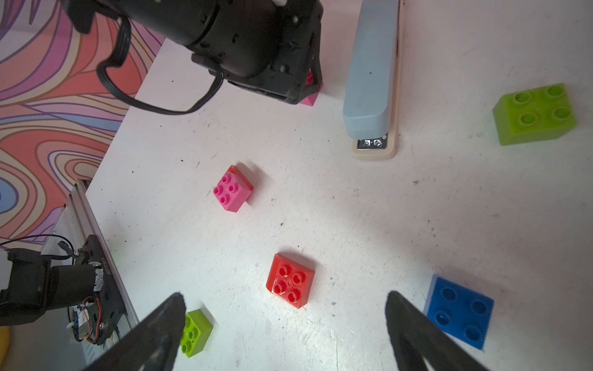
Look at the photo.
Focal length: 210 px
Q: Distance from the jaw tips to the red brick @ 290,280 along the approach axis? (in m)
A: 0.081 m
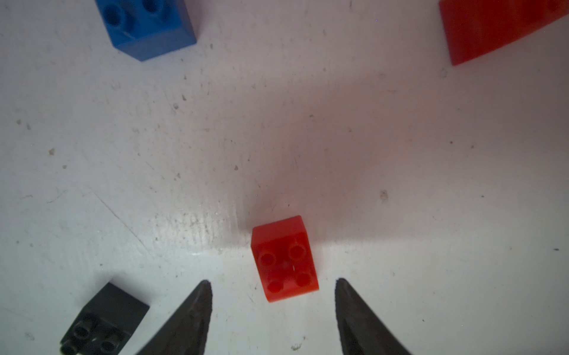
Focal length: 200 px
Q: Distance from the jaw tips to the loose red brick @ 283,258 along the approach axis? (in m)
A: 0.016 m
